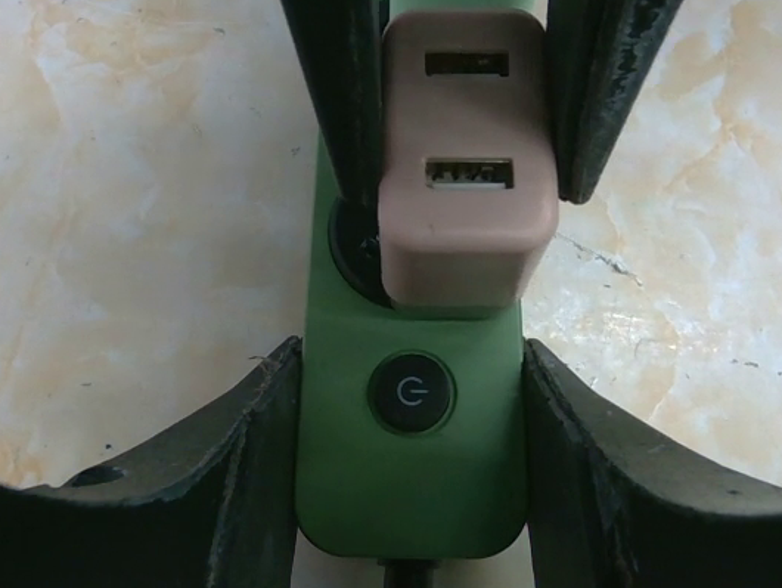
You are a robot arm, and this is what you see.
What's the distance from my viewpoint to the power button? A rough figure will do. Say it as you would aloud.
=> Twelve centimetres.
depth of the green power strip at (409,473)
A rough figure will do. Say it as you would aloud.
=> Twelve centimetres.
